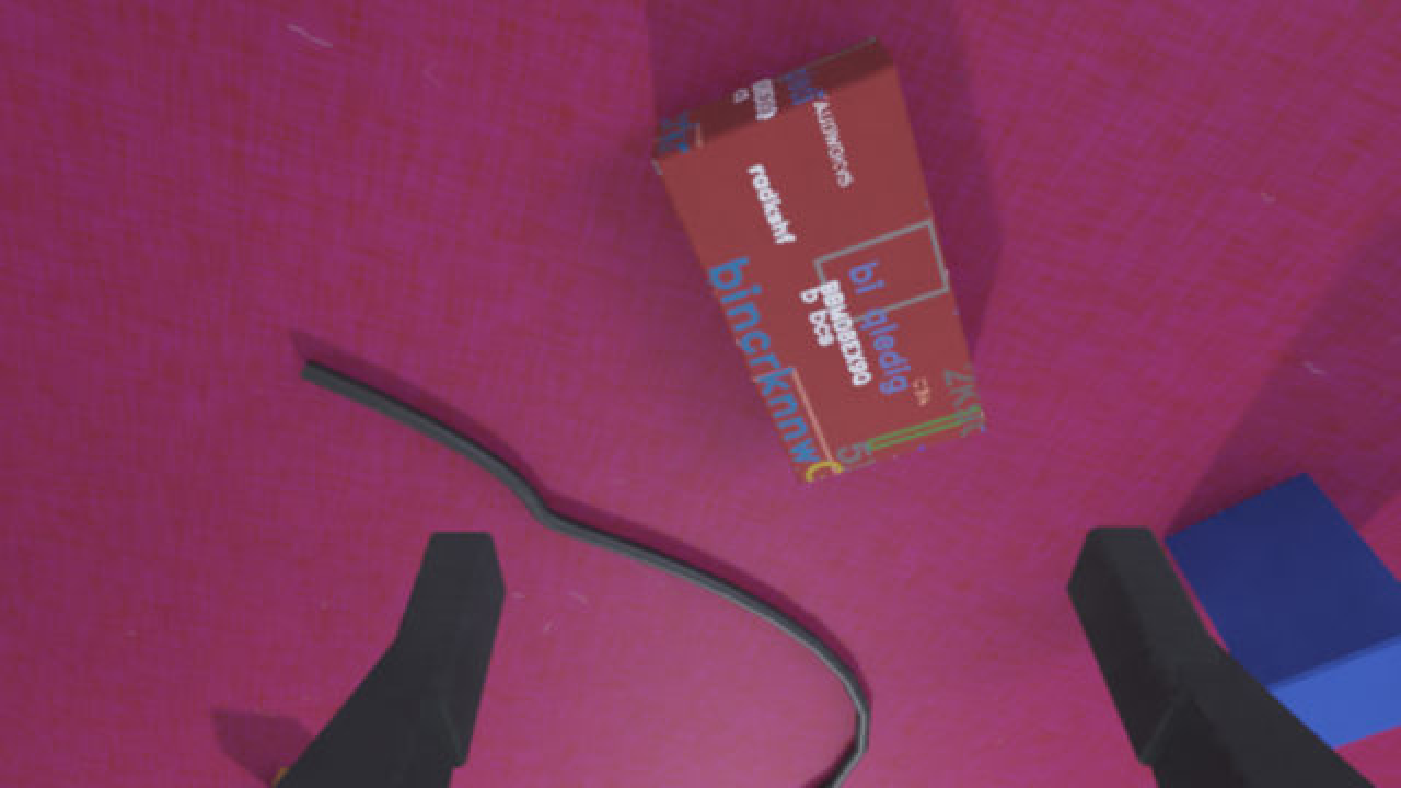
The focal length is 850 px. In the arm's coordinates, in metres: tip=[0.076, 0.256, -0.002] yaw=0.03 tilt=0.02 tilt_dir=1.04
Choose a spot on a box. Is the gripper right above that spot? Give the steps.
Box: at (826, 259)
Going straight down, the gripper lands at: (754, 271)
Gap right in the picture: about 0.016 m
Gap up in the picture: about 0.003 m
Picture right, in the arm's axes = (cos(yaw), sin(yaw)) = (cos(0.03), sin(0.03)) = (1.000, 0.030)
Picture up, in the arm's axes = (-sin(yaw), cos(yaw)) = (-0.030, 1.000)
Move = gap right * picture right + gap up * picture up = 0.016 * (1.000, 0.030) + 0.003 * (-0.030, 1.000) = (0.016, 0.003) m
Target = tip + move = (0.076, 0.256) + (0.016, 0.003) = (0.092, 0.259) m
Length of the move = sqrt(0.016^2 + 0.003^2) = 0.016 m
Lined up (within 0.02 m)? 0.016 < 0.02, so yes
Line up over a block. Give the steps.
Block: at (1301, 607)
Going straight down, the gripper lands at: (754, 271)
Gap right in the picture: about 0.151 m
Gap up in the picture: about -0.099 m
Picture right, in the arm's axes = (cos(yaw), sin(yaw)) = (cos(0.03), sin(0.03)) = (1.000, 0.030)
Picture up, in the arm's axes = (-sin(yaw), cos(yaw)) = (-0.030, 1.000)
Move = gap right * picture right + gap up * picture up = 0.151 * (1.000, 0.030) + (-0.099) * (-0.030, 1.000) = (0.154, -0.094) m
Target = tip + move = (0.076, 0.256) + (0.154, -0.094) = (0.230, 0.162) m
Length of the move = sqrt(0.154^2 + (-0.094)^2) = 0.180 m
Lined up already (within 0.02 m)? 0.180 >= 0.02, so no
